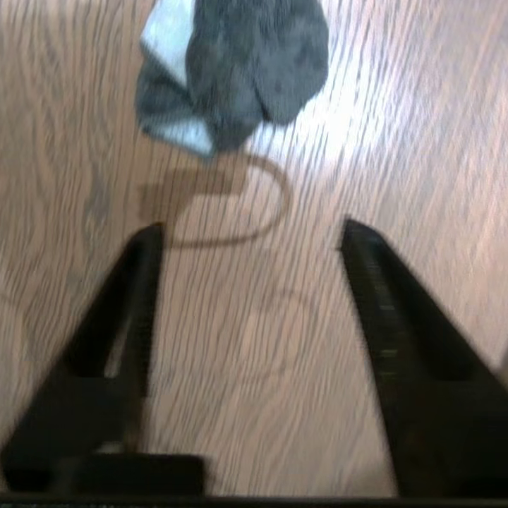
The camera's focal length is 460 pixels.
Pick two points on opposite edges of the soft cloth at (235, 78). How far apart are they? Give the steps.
Actual size: about 12.9 cm
Opposite edges: (139, 78), (326, 78)
Size in the image = 326 - 139 = 187 px
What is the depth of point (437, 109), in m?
0.338
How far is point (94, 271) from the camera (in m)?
0.378
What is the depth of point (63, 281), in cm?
38.0
